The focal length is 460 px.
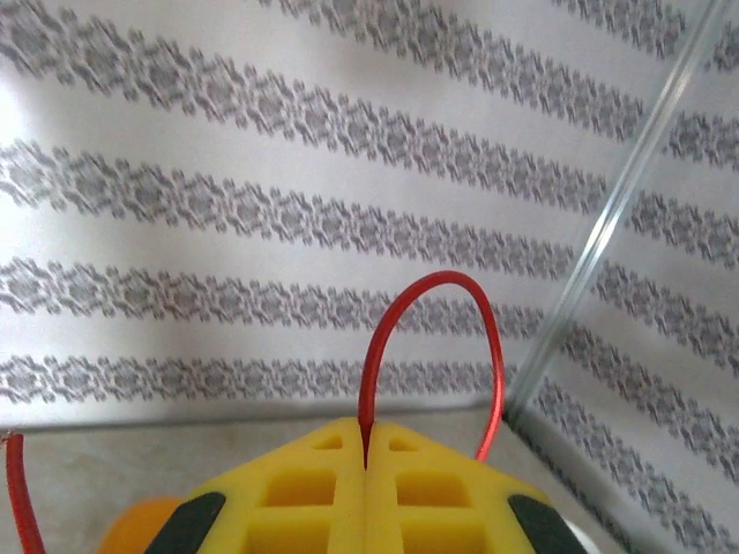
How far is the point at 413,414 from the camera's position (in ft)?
2.834

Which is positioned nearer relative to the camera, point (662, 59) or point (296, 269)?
point (296, 269)

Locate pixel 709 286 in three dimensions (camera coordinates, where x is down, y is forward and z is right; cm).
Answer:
(0.9, 68.7, 53.2)

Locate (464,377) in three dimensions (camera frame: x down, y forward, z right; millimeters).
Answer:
(193, 902, 204)

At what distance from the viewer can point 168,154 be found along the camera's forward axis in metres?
0.525

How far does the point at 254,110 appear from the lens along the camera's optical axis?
21.32 inches

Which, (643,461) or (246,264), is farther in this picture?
(643,461)

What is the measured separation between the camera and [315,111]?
57.1 cm

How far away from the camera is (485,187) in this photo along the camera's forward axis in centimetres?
72.3

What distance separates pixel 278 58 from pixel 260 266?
0.869ft

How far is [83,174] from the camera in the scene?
0.500 m

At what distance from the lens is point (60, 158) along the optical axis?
486 mm

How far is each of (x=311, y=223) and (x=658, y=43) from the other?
63.8cm

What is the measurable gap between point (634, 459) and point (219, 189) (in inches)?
31.03

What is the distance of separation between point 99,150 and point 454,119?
45.8 centimetres

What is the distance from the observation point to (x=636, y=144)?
2.626 ft

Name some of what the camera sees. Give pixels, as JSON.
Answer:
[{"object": "red cable", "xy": [433, 282]}]

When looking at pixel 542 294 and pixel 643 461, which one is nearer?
pixel 643 461
